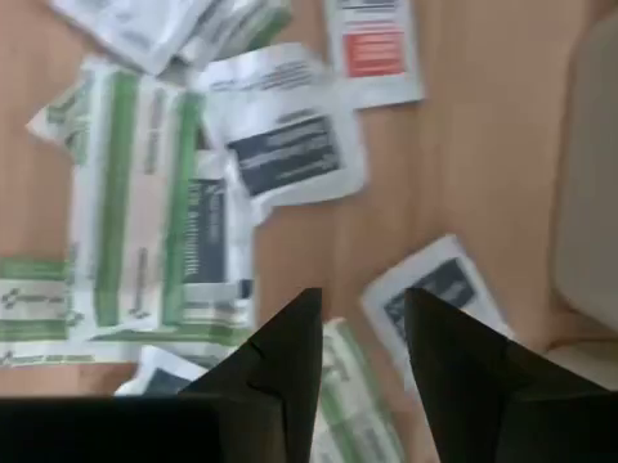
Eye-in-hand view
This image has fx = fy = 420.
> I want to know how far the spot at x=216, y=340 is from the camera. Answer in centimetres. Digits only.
15.0
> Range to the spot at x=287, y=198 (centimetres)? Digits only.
14.7
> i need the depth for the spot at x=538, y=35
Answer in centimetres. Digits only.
15.6
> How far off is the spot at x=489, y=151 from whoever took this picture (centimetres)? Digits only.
15.9
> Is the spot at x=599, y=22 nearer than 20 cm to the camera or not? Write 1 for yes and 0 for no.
1
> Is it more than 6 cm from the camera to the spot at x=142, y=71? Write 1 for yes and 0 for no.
1
